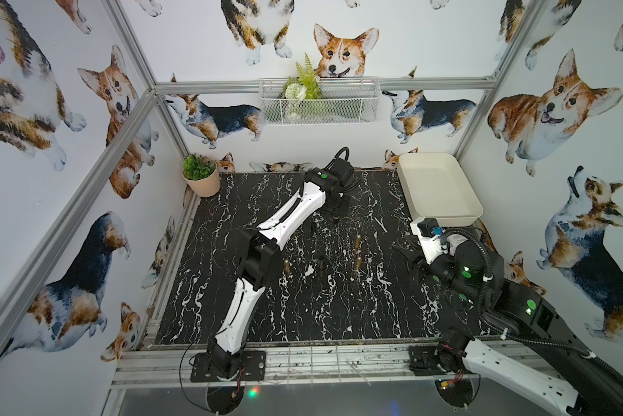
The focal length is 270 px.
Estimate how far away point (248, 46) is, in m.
0.860
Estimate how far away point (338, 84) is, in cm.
92.0
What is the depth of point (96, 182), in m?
0.652
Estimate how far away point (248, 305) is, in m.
0.608
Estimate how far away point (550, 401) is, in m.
0.505
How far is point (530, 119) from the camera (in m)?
0.837
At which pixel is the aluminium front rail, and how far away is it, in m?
(380, 365), 0.757 m
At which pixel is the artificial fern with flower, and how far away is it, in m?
(304, 86), 0.833 m
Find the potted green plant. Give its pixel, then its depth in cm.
(201, 172), 105.5 cm
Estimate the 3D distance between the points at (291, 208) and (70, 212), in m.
0.478
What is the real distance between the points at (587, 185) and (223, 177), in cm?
123.1
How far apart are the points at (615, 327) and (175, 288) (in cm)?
117.6
